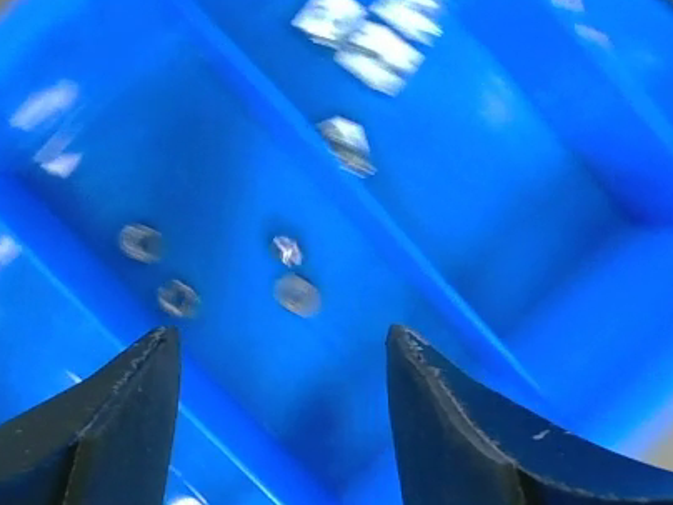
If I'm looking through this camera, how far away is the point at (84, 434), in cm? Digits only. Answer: 8.3
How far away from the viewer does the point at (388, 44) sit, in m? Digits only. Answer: 0.248
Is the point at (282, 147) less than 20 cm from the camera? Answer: No.
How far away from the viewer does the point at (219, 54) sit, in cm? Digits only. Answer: 19.7
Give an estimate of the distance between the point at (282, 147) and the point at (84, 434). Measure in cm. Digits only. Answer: 17.4
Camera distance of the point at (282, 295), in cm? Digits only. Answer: 24.9
